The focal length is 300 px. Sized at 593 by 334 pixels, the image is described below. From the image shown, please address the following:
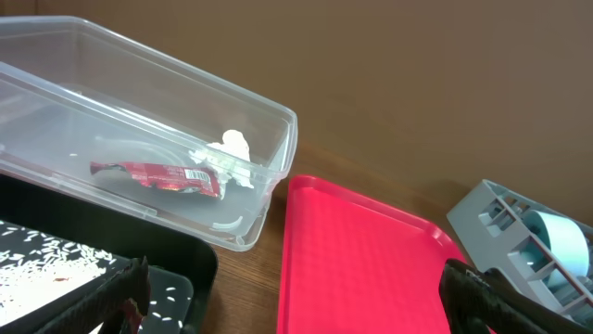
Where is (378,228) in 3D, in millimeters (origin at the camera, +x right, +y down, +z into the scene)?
(126, 94, 465)

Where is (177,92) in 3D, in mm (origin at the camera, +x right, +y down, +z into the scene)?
(-167, -105, 419)

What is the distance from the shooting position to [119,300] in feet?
0.262

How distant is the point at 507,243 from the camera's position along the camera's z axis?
46.2 centimetres

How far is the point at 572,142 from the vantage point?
57.7cm

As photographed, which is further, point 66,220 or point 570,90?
point 570,90

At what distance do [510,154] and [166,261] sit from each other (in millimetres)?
651

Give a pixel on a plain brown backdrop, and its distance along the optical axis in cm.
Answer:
(417, 74), 54.7 cm

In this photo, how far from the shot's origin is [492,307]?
71mm

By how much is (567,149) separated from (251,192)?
0.648m

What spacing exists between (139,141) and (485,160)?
0.629 meters

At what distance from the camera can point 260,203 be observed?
1.007 feet

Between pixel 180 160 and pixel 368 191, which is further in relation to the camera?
pixel 368 191

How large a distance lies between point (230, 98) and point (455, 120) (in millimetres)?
431

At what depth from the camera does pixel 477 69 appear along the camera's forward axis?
53.3 cm

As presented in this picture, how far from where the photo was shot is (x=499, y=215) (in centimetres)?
50.3

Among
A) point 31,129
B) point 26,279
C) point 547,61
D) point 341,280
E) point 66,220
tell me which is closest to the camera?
point 26,279

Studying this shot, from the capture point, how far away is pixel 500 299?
0.068 meters
